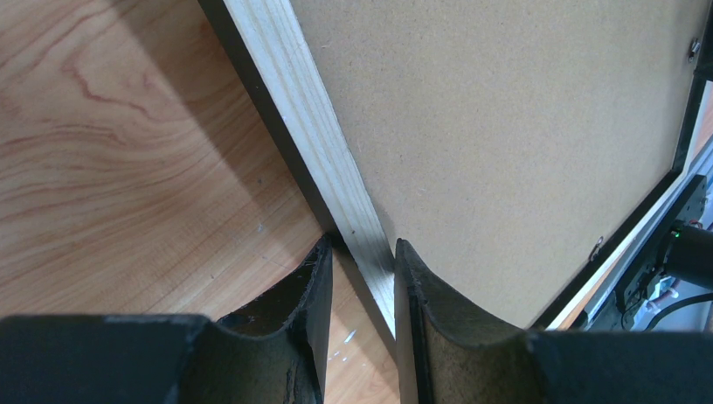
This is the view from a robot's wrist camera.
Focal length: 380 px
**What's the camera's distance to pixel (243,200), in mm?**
About 150 mm.

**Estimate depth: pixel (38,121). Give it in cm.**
About 11.1 cm.

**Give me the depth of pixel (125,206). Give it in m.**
About 0.128 m.

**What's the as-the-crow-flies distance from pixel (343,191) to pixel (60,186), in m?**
About 0.087 m.

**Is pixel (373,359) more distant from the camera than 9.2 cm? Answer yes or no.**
Yes.

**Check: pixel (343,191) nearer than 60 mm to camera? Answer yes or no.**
No.

